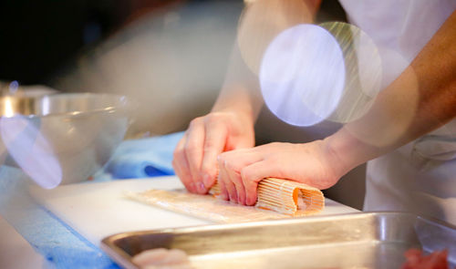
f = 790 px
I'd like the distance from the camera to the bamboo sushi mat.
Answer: 110.1 centimeters
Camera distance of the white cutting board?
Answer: 114.8 centimeters
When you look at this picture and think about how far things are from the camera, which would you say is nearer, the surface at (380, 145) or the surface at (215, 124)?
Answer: The surface at (380, 145)
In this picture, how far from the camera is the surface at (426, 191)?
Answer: 123.0 centimeters
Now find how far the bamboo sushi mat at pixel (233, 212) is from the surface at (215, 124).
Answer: 24.0 centimeters
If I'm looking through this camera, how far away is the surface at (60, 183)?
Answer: 133.1 centimeters
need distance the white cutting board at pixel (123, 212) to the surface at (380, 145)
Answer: 38.1 centimeters
